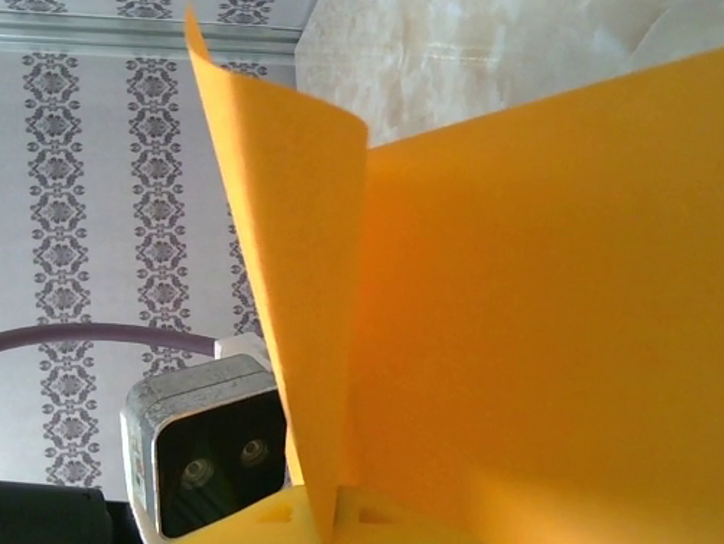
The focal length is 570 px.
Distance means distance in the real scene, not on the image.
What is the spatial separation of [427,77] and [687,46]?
0.739 ft

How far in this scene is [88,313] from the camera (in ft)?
2.499

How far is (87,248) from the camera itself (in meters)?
0.766

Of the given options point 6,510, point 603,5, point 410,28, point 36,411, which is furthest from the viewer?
point 36,411

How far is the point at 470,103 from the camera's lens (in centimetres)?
36.6

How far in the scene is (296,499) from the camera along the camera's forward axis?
8.2 cm

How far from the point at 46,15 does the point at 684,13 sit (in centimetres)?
78.2

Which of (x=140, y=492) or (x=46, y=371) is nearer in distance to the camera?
(x=140, y=492)

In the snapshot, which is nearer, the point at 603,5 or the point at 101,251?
the point at 603,5

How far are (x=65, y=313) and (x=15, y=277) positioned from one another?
8.1cm

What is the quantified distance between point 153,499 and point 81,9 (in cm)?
77.7

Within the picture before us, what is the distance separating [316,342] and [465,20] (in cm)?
34.6

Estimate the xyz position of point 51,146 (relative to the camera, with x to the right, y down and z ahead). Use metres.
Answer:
(-0.427, -0.173, 0.759)

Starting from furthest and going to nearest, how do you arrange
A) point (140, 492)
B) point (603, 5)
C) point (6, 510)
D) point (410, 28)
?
1. point (410, 28)
2. point (603, 5)
3. point (6, 510)
4. point (140, 492)

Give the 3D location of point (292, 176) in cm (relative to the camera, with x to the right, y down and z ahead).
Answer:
(-0.9, -1.2, 7.2)

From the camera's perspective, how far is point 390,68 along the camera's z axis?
0.488m

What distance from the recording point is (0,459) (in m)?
0.721

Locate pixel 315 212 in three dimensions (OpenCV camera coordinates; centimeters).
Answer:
(-0.6, -0.8, 7.4)

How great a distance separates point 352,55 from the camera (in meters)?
0.581

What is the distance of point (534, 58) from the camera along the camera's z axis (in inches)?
12.00

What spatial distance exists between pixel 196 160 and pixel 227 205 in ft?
0.253

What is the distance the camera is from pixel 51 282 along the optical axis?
74.8cm
